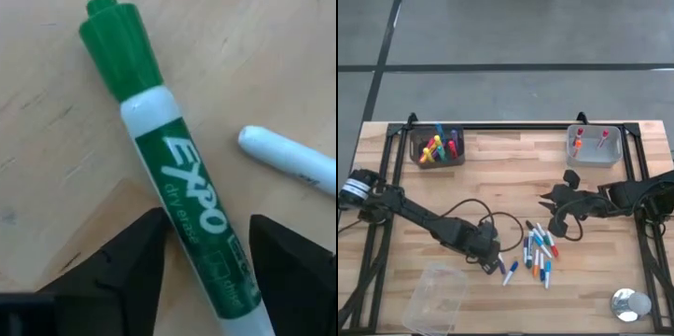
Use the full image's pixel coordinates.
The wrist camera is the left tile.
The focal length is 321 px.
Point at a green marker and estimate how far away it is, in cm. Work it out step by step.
Pixel: (165, 183)
Endpoints: (153, 186), (203, 163)
Span in pixels = √((203 − 153)² + (186 − 163)²) = 55 px
Physical span ≈ 1.6 cm
Depth = focal length × physical span ÷ span in pixels = 321 × 1.6 ÷ 55 = 9.3 cm
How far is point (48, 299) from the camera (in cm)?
3.6
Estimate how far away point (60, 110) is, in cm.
9.7
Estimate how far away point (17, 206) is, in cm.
9.7
